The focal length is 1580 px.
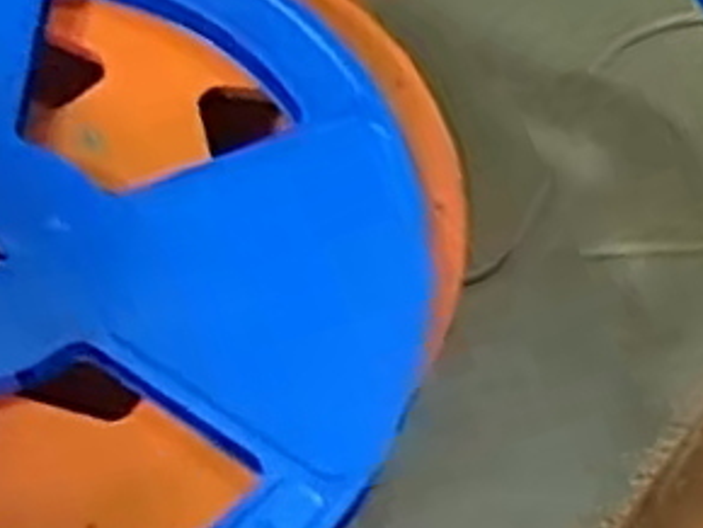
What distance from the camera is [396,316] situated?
0.58 metres

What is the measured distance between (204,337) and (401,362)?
7.2cm

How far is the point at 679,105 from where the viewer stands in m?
1.26

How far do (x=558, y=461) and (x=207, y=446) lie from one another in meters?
0.59

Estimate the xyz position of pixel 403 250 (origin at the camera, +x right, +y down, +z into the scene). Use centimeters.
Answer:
(2.0, -0.5, 59.7)

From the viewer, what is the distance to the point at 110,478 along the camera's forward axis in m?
0.56

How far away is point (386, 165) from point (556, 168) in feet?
2.01

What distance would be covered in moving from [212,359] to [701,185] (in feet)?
2.45

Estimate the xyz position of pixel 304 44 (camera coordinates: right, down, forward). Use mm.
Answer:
(-19, -88, 632)

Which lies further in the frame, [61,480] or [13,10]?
[13,10]

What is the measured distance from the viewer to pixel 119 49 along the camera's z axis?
2.098 feet

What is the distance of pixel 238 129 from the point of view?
0.64 metres

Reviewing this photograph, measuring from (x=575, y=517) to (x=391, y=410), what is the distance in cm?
57.4

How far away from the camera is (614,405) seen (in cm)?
113.8

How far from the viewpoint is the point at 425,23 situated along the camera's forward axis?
1.21 m

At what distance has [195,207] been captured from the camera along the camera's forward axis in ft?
1.94

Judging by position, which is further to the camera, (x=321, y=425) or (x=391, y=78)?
(x=391, y=78)

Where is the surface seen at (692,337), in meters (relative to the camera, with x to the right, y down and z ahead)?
(0.250, 0.055, 1.172)

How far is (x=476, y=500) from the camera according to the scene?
3.568ft

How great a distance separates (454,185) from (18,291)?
0.17 m
